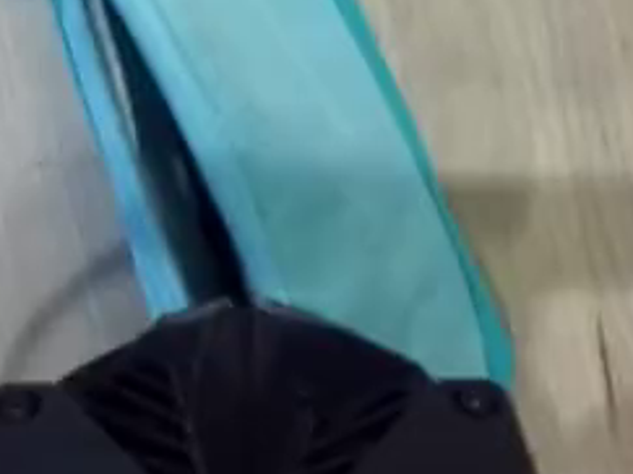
What's the depth of point (394, 204) in this frame (mm)? Return JSON.
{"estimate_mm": 231}

Which is farther out, point (509, 261) or point (371, 371)? Return JSON.
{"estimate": "point (509, 261)"}

Work out which of point (535, 350) and point (420, 470) is closer to the camera. Return JSON.
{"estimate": "point (420, 470)"}

is the camera less than 100 mm away from point (332, 50)
Return JSON.
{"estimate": false}

